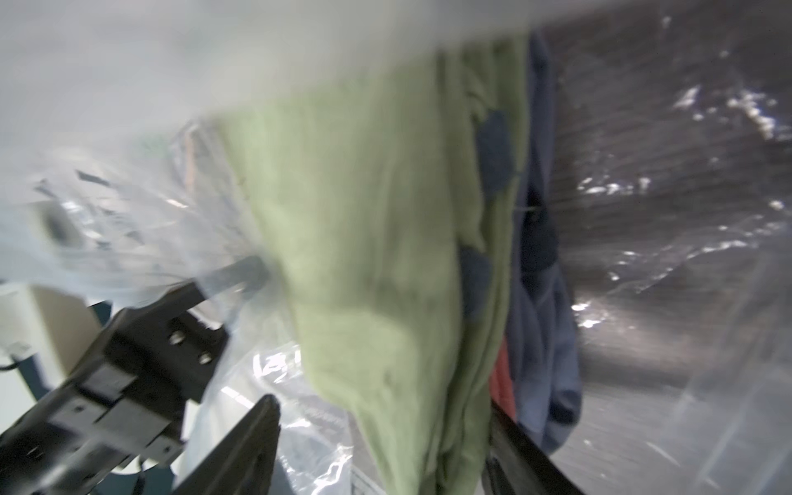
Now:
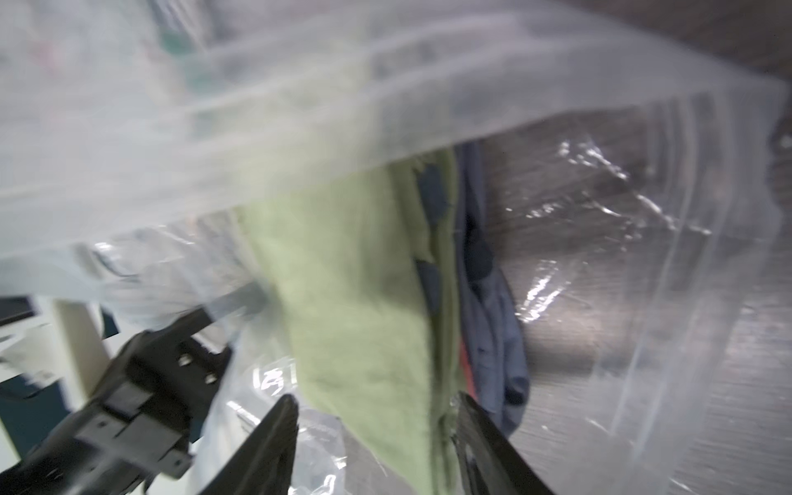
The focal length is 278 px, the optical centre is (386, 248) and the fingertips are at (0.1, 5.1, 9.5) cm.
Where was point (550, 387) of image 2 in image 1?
[603, 401]
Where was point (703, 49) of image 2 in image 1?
out of view
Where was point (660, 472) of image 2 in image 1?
out of view
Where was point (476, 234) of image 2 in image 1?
[540, 213]
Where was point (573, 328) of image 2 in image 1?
[649, 337]
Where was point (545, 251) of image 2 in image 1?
[629, 240]
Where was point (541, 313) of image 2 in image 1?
[608, 316]
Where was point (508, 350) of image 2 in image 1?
[558, 357]
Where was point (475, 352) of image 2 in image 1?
[520, 359]
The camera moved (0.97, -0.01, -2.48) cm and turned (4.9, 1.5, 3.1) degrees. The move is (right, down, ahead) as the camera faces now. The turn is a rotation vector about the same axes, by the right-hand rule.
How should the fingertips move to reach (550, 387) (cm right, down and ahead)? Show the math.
Match in image 1: (603, 401)
Lens distortion: small
With the camera's turn undone = (603, 401) rotated by (-4.9, -1.5, -3.1) degrees = (611, 417)
Shift in x = 611 − 550 = 61 px
Pixels from centre = 611 − 386 = 225 px
Depth = (focal length × move right − pixels from centre × move ahead) ÷ shift = (278 × 0.97 − 225 × (-2.48)) ÷ 61 = (269.66 − (-558)) ÷ 61 = 827.66 ÷ 61 = 13.6 cm
Right of the camera ≈ 8.0 cm
Down from the camera ≈ 6.4 cm
Offset = (right, down, depth) − fingertips = (8.0, 6.4, 13.6) − (0.1, 5.1, 9.5) = (7.9, 1.3, 4.1) cm
Between the fingers? no
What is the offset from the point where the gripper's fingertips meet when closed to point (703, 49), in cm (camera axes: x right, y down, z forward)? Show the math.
Match in image 1: out of view, so can't triangulate
Depth ≈ 7.7 cm
Right of the camera ≈ 8.8 cm
Down from the camera ≈ -5.1 cm
Offset = (right, down, depth) − fingertips = (8.8, -5.1, 7.7) − (0.1, 5.1, 9.5) = (8.7, -10.2, -1.8) cm
Between the fingers? no
